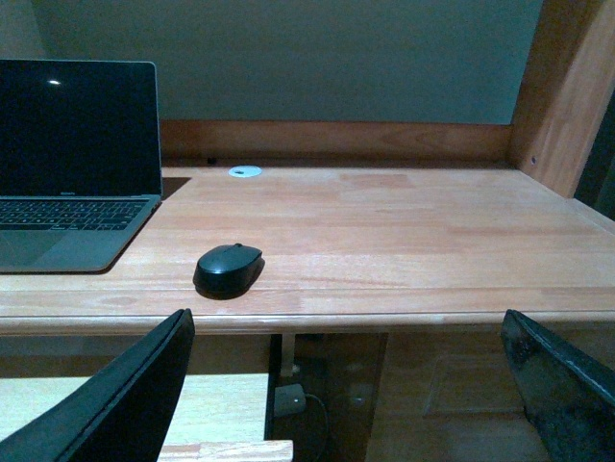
1. How much lateral travel brings the tool tip in line with the mouse? A rough figure will do.
left 0.08 m
2. What's the approach-axis offset to the mouse from the fingertips? A rough figure will do.
approx. 0.23 m
